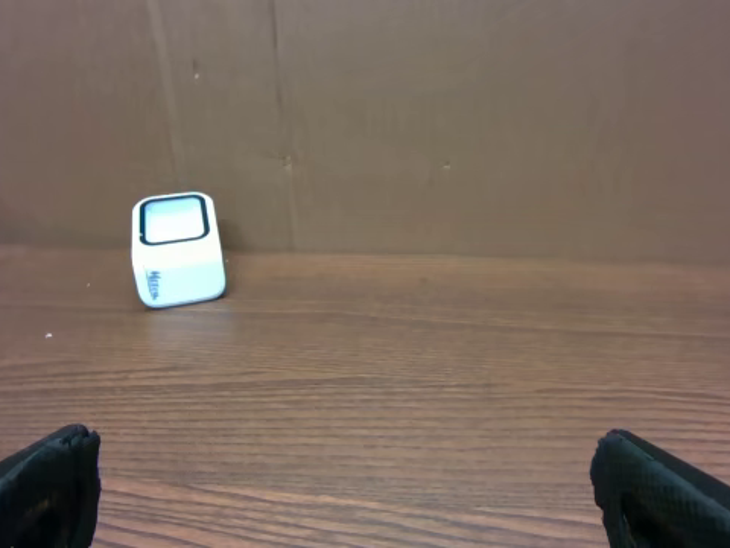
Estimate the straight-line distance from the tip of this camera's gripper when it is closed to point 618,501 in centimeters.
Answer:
4.8

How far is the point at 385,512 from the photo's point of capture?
0.295 meters

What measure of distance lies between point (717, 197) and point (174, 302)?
61.6cm

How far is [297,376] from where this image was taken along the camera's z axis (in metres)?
0.413

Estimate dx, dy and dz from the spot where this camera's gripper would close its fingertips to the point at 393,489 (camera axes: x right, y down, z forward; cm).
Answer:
(1.9, 10.0, 21.4)

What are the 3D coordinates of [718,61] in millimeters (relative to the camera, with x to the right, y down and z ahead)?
(362, -217, 503)

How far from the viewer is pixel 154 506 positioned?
300 millimetres

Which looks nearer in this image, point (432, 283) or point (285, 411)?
point (285, 411)

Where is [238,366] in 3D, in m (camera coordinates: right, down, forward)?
(-0.110, 0.080, 0.427)

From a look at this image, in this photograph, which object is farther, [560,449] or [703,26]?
[703,26]

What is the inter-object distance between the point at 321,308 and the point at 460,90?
0.284 m

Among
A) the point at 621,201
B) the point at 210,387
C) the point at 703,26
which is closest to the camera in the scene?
the point at 210,387

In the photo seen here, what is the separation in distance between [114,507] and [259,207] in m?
0.408

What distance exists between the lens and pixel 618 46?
0.509 m

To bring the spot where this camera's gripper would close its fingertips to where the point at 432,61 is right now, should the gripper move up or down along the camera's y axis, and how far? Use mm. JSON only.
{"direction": "up", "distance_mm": 266}

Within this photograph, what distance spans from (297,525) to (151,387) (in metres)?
0.187

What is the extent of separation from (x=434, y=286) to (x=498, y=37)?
0.274 m

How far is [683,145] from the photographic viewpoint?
542mm

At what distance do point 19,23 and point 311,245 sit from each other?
435mm

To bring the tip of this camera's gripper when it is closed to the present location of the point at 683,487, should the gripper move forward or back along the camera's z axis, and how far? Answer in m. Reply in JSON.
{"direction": "back", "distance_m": 0.022}

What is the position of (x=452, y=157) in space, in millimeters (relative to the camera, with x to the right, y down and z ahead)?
(102, -136, 580)

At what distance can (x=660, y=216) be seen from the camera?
1.898ft

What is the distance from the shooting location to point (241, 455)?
336mm

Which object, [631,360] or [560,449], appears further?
[631,360]

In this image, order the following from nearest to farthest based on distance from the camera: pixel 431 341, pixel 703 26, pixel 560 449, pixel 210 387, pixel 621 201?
pixel 560 449
pixel 210 387
pixel 431 341
pixel 703 26
pixel 621 201

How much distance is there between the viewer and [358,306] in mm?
518

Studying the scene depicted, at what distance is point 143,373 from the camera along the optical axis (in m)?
0.421
